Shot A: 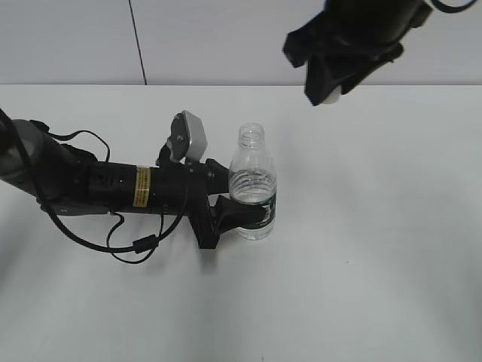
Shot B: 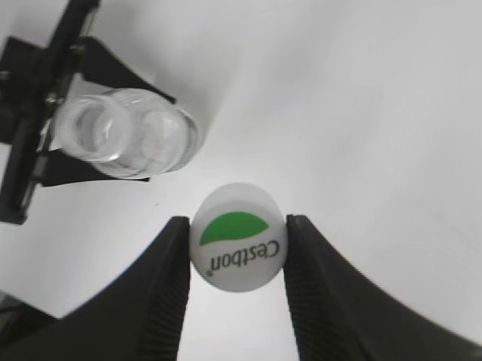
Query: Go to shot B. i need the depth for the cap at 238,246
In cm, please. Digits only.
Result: 11
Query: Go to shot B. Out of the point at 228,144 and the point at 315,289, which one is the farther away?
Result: point at 228,144
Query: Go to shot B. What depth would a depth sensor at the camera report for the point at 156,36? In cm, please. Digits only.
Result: 33
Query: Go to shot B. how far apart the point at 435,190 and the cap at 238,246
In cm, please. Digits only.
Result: 29
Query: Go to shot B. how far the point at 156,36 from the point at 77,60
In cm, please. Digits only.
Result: 12
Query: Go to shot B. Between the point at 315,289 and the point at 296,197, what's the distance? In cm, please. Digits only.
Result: 26
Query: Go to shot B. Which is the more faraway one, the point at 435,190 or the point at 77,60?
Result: point at 435,190
